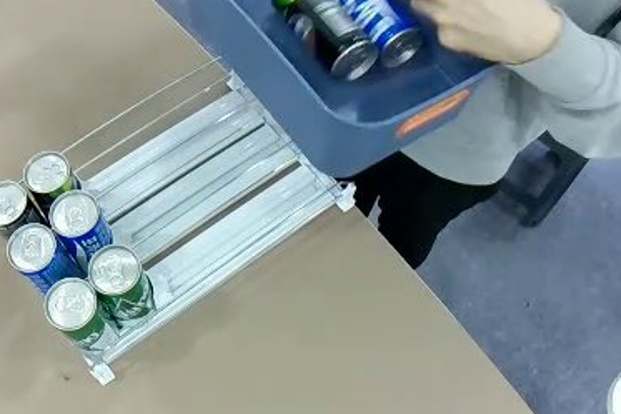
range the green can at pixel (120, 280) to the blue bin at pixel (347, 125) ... 25.4 cm.
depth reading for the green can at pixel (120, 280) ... 56.1 cm.
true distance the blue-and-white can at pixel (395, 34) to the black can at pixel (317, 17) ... 7.5 cm.
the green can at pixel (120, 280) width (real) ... 5.0 cm.
